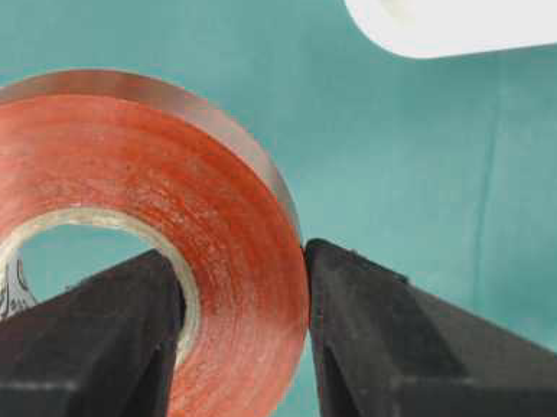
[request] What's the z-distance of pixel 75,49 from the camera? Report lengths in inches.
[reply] About 14.1 in
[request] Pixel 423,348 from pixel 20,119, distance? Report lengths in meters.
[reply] About 0.067 m
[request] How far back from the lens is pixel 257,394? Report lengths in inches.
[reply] About 6.2 in
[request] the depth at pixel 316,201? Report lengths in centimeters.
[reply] About 39.7 cm
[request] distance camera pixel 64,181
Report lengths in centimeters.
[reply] About 13.9 cm
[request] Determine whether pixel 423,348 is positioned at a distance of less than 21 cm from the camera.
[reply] Yes
